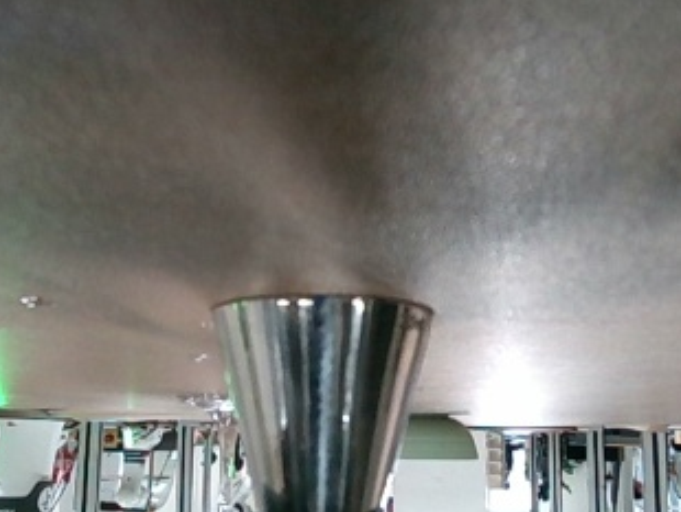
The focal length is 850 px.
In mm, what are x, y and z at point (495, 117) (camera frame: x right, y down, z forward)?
(11, -10, 62)

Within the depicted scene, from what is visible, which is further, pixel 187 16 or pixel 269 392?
pixel 269 392

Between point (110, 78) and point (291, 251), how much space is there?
0.05 meters

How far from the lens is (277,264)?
0.12m

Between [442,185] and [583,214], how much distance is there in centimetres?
1.8

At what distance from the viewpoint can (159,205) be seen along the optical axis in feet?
0.28

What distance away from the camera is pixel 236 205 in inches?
3.38

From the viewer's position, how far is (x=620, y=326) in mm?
171

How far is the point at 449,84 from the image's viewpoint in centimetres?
5.6

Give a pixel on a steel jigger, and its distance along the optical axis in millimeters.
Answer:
(321, 412), 143 millimeters

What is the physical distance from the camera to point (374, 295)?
0.14 m

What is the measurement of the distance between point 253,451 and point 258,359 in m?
0.02

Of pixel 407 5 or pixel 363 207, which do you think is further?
pixel 363 207

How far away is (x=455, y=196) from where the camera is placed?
8.2 centimetres

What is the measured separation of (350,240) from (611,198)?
0.104 ft

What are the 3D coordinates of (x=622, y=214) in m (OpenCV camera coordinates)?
(0.029, -0.004, 0.087)

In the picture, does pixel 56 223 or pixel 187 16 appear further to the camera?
pixel 56 223

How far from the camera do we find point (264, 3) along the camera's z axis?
0.154ft
